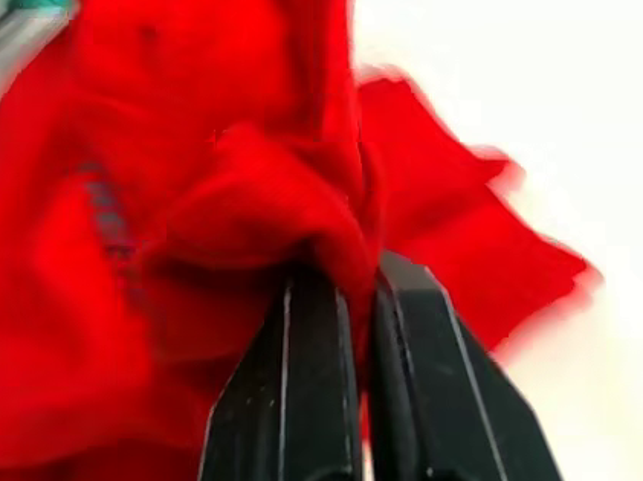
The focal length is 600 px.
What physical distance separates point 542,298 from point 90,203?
14.0 centimetres

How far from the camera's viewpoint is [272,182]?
2.96 inches

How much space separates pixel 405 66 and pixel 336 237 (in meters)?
0.24

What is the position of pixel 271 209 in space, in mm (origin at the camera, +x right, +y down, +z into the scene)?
(-6, -4, 73)

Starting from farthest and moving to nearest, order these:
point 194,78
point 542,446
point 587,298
1. point 587,298
2. point 194,78
3. point 542,446

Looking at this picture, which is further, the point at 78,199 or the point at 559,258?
the point at 559,258

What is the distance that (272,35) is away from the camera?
0.408 ft

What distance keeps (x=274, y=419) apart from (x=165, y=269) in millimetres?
33

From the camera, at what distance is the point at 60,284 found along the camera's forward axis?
0.14 m

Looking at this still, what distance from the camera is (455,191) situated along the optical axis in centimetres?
22.0

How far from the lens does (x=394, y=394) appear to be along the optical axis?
66 mm

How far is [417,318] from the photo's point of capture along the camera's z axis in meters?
0.07

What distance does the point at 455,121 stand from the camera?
25.9cm

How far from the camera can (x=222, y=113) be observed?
11.8 cm

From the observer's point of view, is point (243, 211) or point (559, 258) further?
point (559, 258)

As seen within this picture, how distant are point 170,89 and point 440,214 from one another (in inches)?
4.74

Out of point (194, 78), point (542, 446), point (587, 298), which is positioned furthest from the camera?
point (587, 298)

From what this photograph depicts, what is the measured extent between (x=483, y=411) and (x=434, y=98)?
227 mm

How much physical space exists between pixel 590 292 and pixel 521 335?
0.092 feet

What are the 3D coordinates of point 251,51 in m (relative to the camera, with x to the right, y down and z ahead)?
(-0.015, -0.040, 0.123)

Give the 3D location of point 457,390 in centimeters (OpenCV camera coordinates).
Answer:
(1.4, 1.6, 6.5)

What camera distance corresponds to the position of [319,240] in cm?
7.4

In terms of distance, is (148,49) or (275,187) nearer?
(275,187)
